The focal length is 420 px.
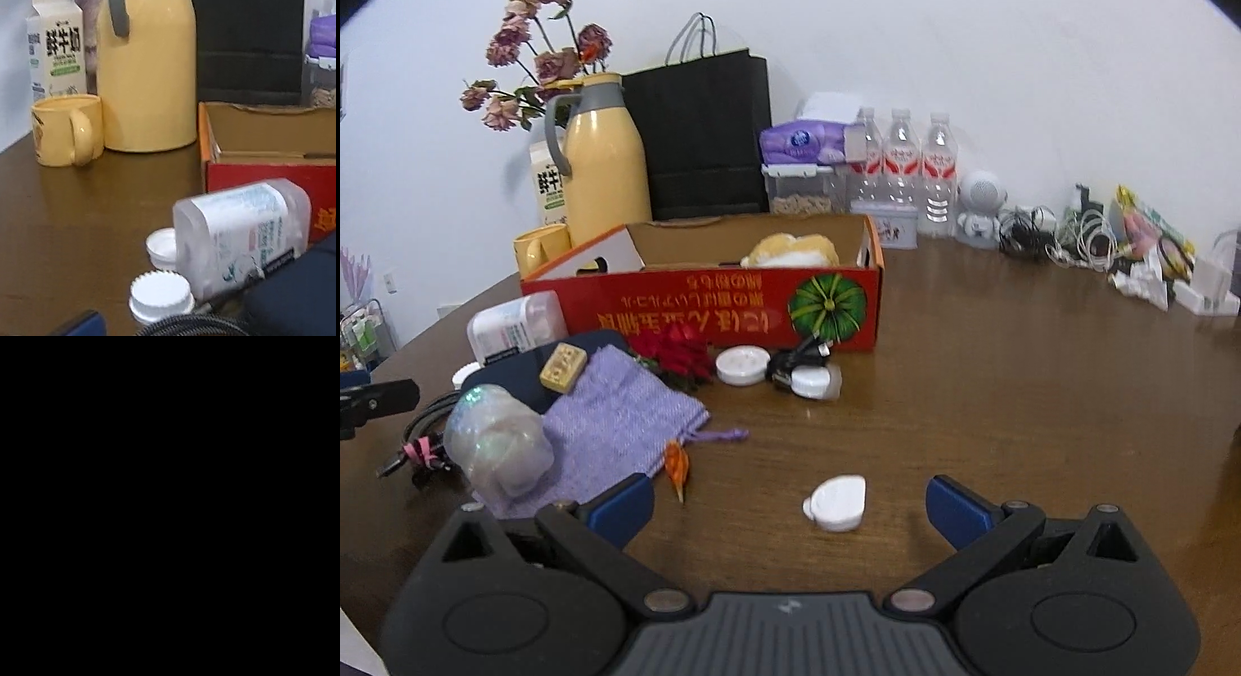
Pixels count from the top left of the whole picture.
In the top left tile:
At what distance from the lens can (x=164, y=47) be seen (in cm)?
53.2

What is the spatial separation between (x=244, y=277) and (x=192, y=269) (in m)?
0.04

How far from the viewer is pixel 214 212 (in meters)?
0.25

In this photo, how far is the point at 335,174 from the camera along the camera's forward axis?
0.30 meters

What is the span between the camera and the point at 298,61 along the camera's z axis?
63.7cm

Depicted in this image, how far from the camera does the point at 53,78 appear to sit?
0.63 meters

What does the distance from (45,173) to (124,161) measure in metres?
0.10

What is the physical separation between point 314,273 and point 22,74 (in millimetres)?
765

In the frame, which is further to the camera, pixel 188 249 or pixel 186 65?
pixel 186 65

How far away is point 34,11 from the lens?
608mm

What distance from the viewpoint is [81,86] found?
0.66 m

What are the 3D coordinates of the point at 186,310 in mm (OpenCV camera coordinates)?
(10, 87, 249)

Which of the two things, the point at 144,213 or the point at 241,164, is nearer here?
the point at 241,164

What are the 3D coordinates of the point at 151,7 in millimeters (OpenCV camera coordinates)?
(-26, -205, 512)

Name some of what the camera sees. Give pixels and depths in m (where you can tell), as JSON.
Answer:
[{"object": "dark blue pouch", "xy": [316, 307], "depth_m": 0.198}, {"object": "brown table", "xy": [7, 240], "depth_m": 0.363}, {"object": "clear plastic jar", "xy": [243, 229]}]

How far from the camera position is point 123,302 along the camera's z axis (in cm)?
27.3

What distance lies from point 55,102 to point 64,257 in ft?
1.02

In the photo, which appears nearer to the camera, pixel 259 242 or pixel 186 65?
pixel 259 242
